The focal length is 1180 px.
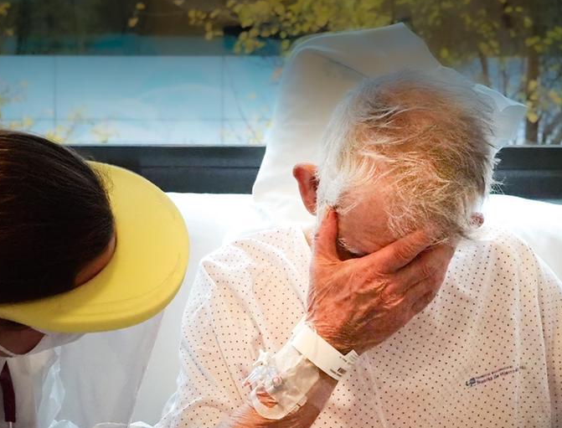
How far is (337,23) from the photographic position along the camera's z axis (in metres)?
2.98

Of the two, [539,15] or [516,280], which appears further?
[539,15]

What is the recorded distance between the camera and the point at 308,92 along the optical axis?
7.76ft

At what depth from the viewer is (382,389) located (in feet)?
5.80

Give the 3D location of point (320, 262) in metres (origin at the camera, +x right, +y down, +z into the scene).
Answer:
(0.05, 0.07, 1.67)

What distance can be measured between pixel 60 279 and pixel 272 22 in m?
1.71

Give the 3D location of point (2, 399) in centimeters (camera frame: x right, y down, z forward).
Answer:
(-41, 28, 173)

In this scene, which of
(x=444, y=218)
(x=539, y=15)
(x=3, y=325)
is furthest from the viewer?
(x=539, y=15)

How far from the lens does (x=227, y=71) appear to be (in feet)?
9.86

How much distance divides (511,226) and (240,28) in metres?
0.97

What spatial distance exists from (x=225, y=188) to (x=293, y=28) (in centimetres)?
44

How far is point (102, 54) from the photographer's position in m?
2.99

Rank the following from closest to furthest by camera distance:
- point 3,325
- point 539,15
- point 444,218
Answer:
point 3,325
point 444,218
point 539,15

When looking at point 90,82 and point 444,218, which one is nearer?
point 444,218

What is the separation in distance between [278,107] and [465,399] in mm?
855

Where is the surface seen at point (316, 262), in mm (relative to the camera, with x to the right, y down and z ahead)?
(49, 68, 1675)

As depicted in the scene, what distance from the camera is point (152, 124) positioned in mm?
3017

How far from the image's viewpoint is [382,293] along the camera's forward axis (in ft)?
5.33

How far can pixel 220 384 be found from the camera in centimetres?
170

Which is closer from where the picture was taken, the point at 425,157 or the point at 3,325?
the point at 3,325

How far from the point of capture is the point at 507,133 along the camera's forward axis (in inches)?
80.5

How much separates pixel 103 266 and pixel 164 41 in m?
1.62

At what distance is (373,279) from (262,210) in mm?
747
